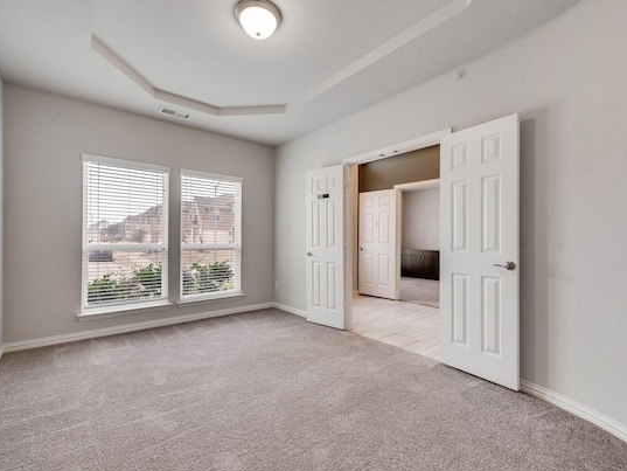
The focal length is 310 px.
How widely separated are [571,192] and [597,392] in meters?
1.31

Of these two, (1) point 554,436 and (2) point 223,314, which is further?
(2) point 223,314

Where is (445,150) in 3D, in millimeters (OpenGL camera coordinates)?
(1206, 778, -2884)

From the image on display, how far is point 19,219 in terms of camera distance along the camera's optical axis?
326 cm

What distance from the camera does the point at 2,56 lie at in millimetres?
2745

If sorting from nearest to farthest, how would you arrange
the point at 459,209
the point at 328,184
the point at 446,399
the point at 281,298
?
the point at 446,399 < the point at 459,209 < the point at 328,184 < the point at 281,298

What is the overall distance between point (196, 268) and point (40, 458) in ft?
9.85

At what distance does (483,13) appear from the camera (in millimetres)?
2242

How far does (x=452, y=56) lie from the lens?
9.05 ft

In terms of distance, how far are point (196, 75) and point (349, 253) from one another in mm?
2635

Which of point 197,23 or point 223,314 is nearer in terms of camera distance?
point 197,23

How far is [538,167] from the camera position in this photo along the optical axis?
7.75 ft

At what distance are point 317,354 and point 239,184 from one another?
2.99 m

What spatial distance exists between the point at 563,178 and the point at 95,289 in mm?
4768

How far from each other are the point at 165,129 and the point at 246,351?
3104 millimetres

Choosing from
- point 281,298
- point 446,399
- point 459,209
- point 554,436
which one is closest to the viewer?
point 554,436

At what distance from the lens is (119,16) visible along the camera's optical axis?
93.9 inches

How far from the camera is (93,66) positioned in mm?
2905

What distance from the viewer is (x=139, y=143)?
4029mm

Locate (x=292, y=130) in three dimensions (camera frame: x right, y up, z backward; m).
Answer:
(-0.31, 1.52, -4.57)

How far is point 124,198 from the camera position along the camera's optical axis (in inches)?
155

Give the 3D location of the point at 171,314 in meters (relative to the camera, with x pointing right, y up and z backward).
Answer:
(-1.94, -1.08, -4.25)
